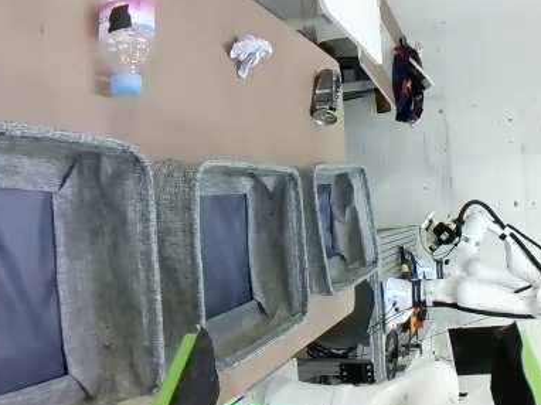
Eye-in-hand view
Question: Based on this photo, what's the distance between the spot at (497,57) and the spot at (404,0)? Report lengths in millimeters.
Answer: Somewhere around 868 mm.

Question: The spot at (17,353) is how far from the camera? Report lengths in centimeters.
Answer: The camera is 37.1 cm from the spot at (17,353).

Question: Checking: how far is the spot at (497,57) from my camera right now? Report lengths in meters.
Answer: I'd estimate 3.552 m.

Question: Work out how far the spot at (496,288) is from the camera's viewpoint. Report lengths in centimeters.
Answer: The camera is 217.0 cm from the spot at (496,288).

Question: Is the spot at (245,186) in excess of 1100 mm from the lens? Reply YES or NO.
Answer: NO

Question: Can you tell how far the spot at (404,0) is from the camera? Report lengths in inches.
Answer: Maybe 133.4 in.

